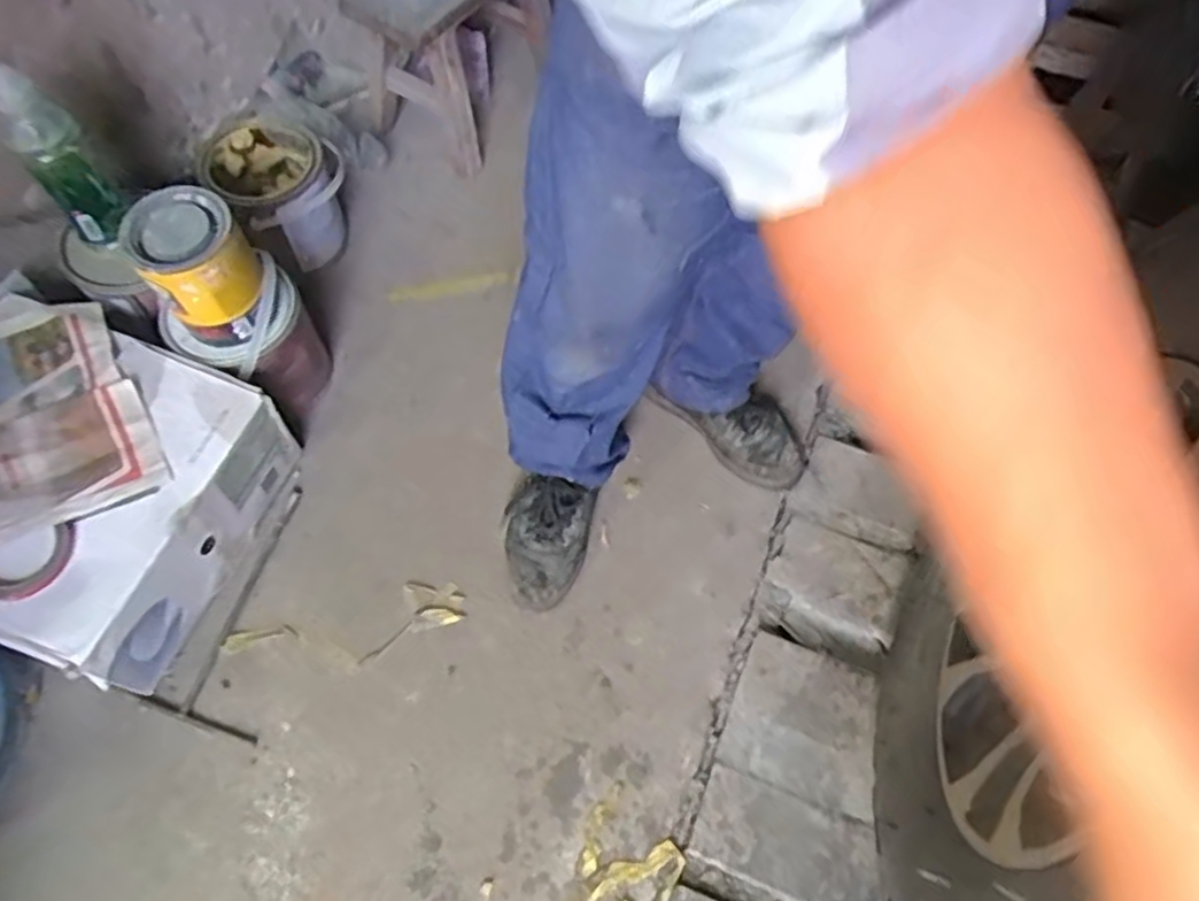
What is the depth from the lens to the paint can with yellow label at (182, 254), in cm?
85.0
